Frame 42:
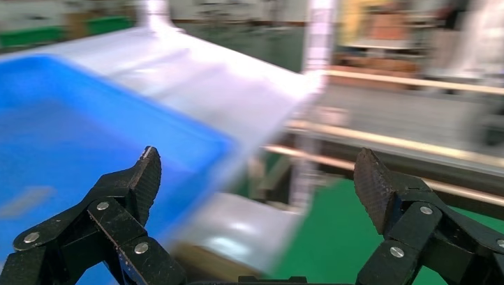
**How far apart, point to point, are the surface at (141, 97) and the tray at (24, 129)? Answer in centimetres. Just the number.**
17.2

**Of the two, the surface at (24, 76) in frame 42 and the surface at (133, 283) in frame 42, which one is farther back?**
surface at (24, 76) in frame 42

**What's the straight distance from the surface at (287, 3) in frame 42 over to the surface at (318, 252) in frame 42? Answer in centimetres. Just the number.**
483.8

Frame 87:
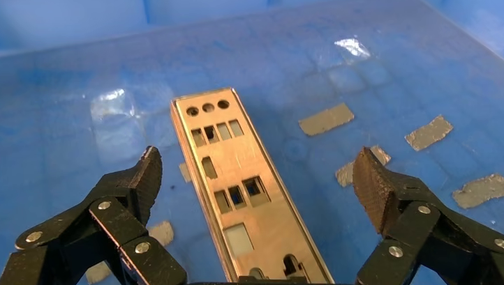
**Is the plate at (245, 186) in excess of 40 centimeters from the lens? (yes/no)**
no

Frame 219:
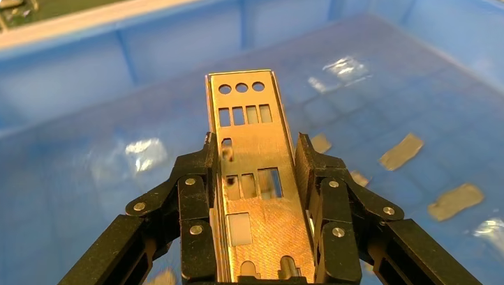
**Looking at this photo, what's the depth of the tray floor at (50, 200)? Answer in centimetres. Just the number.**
22.8

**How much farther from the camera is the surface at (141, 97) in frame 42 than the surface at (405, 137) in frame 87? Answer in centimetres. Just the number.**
15.3

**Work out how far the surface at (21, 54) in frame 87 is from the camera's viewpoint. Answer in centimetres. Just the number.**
24.3

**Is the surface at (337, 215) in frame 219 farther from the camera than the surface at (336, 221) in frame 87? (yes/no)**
no

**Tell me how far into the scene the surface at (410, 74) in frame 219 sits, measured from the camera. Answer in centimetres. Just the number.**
31.9

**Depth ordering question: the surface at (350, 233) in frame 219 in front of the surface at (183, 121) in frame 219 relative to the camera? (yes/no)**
yes

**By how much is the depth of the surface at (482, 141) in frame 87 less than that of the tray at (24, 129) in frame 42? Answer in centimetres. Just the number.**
16.0

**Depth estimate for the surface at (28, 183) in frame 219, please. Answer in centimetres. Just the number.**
23.7

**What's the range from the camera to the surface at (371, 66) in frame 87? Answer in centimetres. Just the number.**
27.8

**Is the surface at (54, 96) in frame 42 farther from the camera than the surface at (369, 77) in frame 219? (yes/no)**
yes

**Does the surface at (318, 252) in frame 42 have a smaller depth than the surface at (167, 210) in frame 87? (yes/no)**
no

